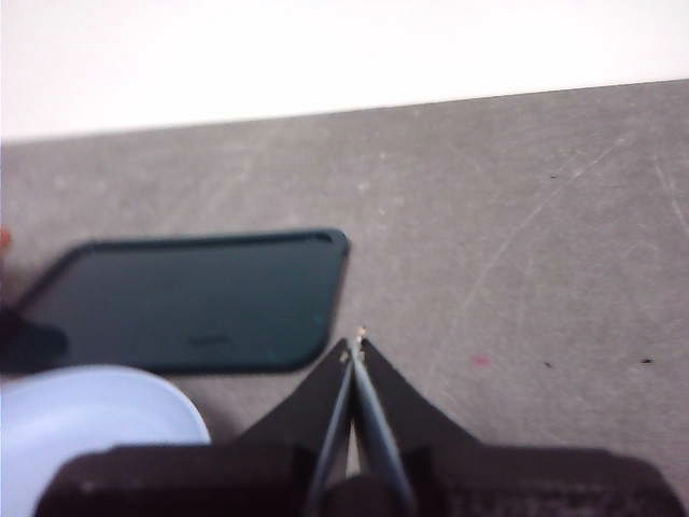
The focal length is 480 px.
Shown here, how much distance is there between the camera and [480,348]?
0.293 meters

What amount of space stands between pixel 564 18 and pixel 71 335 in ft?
2.201

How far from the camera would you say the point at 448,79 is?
27.46 inches

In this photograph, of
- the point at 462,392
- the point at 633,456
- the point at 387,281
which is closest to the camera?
the point at 633,456

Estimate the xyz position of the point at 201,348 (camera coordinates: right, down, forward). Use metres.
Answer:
(-0.098, 0.059, 0.316)

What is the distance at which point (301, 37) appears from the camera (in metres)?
0.688

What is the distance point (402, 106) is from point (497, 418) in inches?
22.32

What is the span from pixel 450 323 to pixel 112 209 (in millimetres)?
408

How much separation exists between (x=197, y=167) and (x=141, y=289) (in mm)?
280

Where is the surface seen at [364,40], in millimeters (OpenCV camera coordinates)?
(16, -304, 682)

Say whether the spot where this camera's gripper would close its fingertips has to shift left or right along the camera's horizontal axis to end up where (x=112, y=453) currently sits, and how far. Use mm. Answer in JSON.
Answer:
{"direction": "left", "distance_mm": 29}

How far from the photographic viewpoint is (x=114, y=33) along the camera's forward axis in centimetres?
71.3

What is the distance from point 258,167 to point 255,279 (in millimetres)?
256

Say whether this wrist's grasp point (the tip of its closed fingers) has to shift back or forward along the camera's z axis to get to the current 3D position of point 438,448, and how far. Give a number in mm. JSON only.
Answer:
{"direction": "back", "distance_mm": 65}

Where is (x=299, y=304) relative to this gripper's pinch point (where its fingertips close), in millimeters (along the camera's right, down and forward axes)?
(-38, 4, 218)

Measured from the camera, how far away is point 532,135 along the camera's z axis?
0.560 m

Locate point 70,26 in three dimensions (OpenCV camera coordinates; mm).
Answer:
(-415, -339, 714)

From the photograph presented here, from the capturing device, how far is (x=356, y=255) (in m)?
0.394

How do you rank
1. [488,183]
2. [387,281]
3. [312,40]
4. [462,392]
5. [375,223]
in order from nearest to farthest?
1. [462,392]
2. [387,281]
3. [375,223]
4. [488,183]
5. [312,40]

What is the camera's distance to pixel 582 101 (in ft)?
2.088

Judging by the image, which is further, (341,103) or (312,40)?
(341,103)

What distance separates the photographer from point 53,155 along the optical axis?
2.423 ft

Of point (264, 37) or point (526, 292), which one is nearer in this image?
point (526, 292)

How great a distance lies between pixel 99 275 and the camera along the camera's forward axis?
40.4 cm

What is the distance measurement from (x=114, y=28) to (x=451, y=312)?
0.675 metres

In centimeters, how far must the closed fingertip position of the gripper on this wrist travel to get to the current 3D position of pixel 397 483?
4.7

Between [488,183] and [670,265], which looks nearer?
[670,265]
